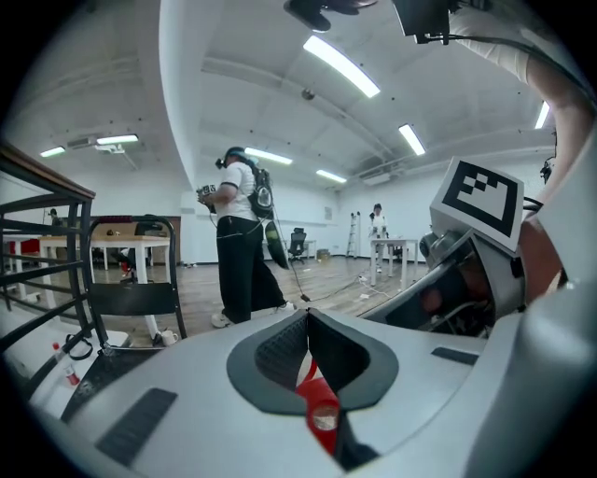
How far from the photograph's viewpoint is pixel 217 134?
95.98 inches

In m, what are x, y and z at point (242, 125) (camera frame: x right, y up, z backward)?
(-1.342, 2.585, -2.528)

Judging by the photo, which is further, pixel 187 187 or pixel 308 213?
pixel 308 213

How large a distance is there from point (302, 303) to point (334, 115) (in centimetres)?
347.1

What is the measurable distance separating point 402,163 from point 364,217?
229.6 centimetres

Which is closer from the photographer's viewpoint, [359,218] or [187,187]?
[187,187]

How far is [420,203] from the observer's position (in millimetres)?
3361

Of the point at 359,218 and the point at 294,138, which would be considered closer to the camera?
the point at 294,138

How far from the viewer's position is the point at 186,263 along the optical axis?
10.046 feet

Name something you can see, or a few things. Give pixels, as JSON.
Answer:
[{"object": "red handle", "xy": [316, 397]}]

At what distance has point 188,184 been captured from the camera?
267.3cm

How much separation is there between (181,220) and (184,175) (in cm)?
130.6

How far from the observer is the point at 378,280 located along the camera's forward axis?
2.30m

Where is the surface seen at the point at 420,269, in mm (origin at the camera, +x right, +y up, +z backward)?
(2830, -713, -2769)

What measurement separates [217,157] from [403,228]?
18.908 feet

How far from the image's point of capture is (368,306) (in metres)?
1.36

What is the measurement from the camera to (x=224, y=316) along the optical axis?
97.6cm

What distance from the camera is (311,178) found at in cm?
501.3
